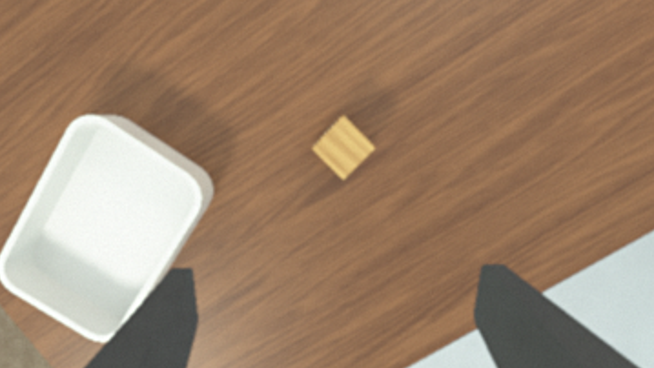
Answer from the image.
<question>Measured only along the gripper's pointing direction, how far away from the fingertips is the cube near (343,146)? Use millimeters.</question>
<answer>287</answer>
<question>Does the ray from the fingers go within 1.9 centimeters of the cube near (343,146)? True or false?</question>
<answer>False.</answer>
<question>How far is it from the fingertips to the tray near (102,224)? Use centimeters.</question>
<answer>39.0</answer>
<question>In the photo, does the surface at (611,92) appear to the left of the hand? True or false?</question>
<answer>False.</answer>
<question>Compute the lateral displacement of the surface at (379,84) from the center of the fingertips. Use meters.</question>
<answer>right: 0.062</answer>
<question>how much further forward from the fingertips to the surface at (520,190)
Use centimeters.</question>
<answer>30.9</answer>
